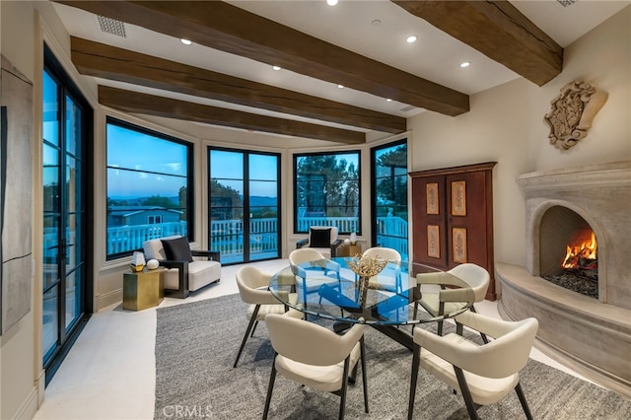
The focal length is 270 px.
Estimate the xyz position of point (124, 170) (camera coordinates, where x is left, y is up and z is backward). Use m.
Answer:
(2.98, 0.62, -4.23)

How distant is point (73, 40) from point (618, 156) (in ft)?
16.7

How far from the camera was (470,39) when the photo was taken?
225 centimetres

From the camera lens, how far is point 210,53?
291 cm

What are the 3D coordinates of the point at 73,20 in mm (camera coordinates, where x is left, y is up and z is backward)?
(2137, 1675, -2396)

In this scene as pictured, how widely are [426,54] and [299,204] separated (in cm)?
431

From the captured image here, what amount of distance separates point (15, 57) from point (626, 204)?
4340 mm

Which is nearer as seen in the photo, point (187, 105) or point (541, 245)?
point (541, 245)

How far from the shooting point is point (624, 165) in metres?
2.06

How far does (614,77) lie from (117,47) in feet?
15.6

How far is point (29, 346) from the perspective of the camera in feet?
5.78

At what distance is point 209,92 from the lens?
130 inches

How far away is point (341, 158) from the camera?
21.0 feet

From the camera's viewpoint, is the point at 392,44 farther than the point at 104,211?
No

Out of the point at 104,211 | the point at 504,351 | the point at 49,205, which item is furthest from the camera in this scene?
the point at 104,211

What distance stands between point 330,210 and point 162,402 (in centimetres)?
505

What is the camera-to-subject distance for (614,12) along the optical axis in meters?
2.36

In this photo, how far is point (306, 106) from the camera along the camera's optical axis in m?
3.99

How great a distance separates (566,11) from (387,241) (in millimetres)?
4176

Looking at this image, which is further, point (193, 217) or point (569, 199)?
point (193, 217)

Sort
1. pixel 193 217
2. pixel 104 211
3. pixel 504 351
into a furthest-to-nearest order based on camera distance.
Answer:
pixel 193 217
pixel 104 211
pixel 504 351

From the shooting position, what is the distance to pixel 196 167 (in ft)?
17.9

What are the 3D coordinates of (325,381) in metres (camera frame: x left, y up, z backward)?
(-0.06, -0.95, -1.51)
